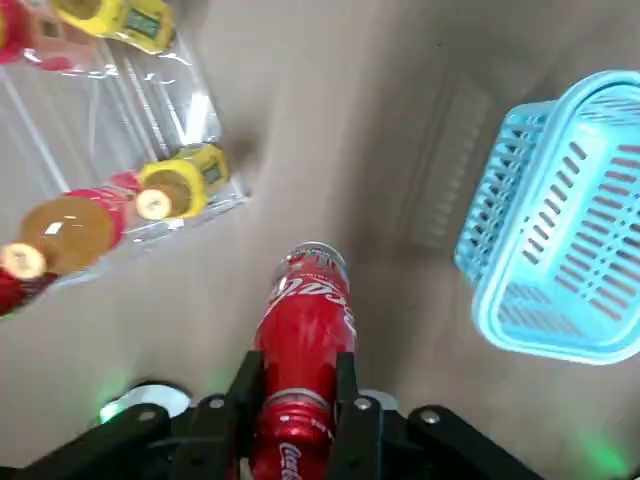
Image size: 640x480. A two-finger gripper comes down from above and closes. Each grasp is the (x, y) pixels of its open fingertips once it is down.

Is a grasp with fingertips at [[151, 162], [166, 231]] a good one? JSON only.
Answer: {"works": true}

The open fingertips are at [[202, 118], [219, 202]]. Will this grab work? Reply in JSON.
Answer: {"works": false, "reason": "misses"}

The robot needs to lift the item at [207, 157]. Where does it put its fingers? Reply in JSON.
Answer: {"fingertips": [[124, 189], [209, 210]]}

